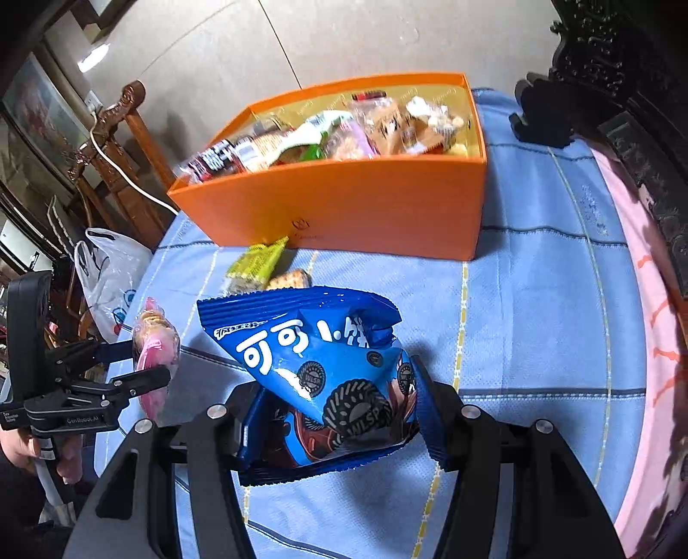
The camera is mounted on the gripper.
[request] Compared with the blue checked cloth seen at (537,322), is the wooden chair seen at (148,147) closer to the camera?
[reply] No
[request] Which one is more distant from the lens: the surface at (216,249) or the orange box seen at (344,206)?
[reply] surface at (216,249)
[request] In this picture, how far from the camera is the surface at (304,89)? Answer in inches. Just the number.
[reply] 11.7
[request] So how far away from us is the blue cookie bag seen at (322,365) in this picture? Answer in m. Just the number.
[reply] 0.081
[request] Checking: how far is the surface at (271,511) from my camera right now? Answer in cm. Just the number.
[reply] 16.9
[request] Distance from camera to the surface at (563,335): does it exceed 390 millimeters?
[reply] No
